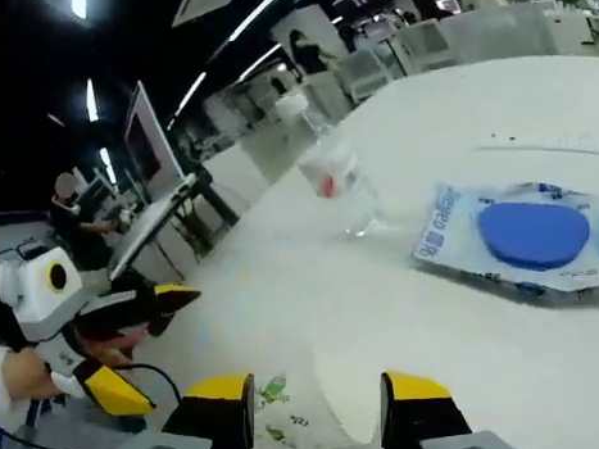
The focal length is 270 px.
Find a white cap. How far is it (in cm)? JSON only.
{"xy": [291, 105], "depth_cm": 22.8}
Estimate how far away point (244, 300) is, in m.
0.35
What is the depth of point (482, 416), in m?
0.12
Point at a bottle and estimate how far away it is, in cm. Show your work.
Position in the image: (329, 164)
Edges: (305, 178), (351, 147)
Size in pixels = √((351 - 305)² + (178 - 147)²) = 55 px
Real size ≈ 5.6 cm
Distance from the camera = focal length × real size / size in pixels = 270 × 5.6 / 55 = 27.5 cm
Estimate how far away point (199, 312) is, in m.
0.40
